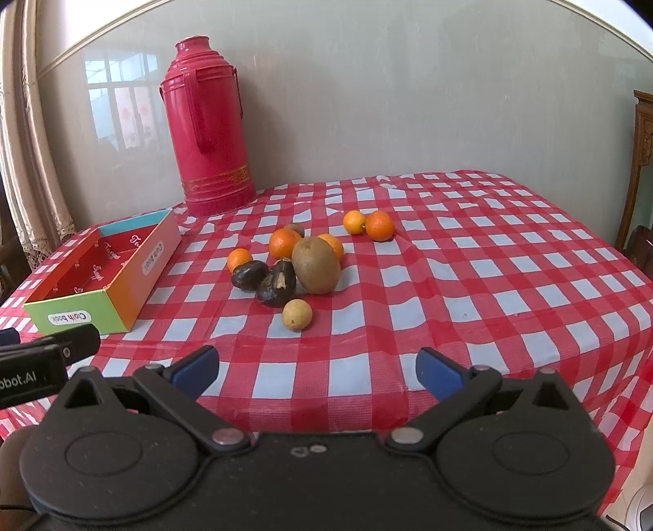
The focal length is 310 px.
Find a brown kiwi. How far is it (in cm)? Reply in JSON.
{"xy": [316, 265], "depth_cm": 27.1}
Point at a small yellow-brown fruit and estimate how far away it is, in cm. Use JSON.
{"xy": [297, 314], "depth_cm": 24.9}
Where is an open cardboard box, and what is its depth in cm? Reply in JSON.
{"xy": [123, 285], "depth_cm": 27.6}
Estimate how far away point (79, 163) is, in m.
0.608
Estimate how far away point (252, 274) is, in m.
0.300
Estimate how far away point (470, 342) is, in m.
0.215
